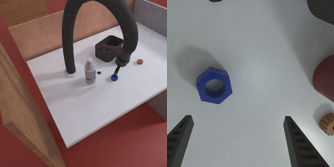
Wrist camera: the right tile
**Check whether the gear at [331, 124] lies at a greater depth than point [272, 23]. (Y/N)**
Y

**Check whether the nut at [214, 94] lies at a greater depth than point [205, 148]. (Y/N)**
N

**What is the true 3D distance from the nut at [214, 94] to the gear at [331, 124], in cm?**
20.8 centimetres

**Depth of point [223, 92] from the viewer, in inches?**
7.3 inches

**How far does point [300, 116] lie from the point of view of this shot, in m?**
0.264 metres

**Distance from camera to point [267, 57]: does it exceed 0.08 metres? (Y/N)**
Y

